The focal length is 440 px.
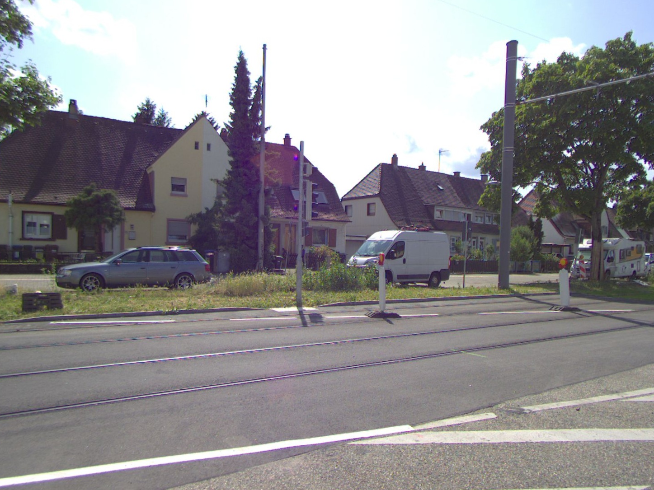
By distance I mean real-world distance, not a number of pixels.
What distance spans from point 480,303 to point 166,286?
9230mm

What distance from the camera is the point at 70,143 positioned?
26611 mm

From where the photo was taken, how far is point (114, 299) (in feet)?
33.0

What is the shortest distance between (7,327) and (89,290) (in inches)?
183

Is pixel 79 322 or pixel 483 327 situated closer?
pixel 79 322

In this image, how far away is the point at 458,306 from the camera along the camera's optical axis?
41.5 ft

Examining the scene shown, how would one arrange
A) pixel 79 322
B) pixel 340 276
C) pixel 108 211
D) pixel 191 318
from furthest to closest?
pixel 108 211
pixel 340 276
pixel 191 318
pixel 79 322

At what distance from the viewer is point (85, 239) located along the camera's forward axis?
2504 cm

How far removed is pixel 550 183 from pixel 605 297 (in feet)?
41.9

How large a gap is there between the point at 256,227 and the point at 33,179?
12884mm

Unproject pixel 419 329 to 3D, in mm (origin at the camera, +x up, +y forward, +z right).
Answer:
(-1604, 8827, 1793)

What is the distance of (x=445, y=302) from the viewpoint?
13233 millimetres

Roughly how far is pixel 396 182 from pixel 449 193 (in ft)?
23.9

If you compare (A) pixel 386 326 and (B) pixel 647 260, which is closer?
(A) pixel 386 326

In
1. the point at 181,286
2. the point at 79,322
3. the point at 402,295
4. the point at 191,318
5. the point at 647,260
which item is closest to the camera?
the point at 79,322

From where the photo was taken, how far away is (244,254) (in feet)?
78.3

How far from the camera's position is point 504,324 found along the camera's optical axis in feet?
32.2

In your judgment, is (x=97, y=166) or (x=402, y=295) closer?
(x=402, y=295)

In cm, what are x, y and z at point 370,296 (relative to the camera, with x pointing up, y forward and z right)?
(-153, 1361, 130)

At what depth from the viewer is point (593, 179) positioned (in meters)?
26.1

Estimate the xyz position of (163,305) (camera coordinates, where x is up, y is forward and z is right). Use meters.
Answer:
(-1.35, 9.97, -3.78)

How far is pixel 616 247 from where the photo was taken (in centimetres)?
3097

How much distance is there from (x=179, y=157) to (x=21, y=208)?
363 inches
